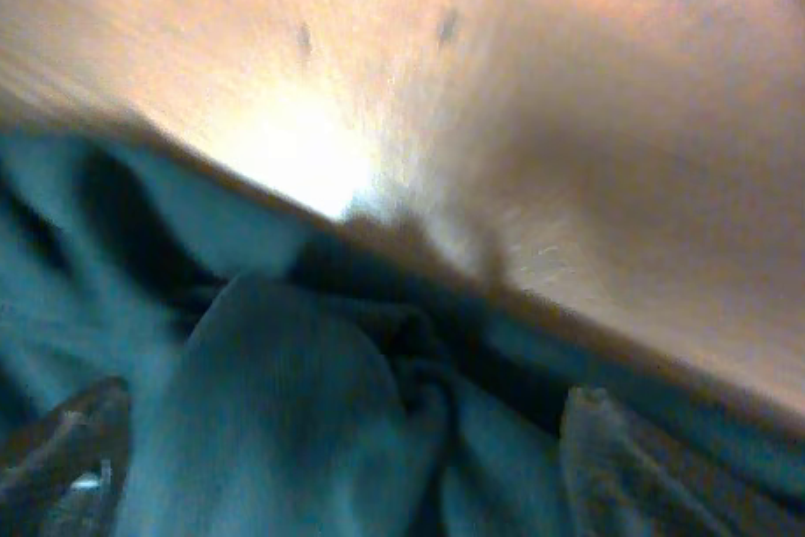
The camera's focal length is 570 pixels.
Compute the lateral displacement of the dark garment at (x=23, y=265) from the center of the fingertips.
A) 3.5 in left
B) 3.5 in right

A) 3.5 in left

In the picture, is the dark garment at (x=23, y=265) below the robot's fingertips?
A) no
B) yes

A) no

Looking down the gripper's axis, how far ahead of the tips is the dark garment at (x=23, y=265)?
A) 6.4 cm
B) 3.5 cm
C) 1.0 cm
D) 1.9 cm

A) 6.4 cm

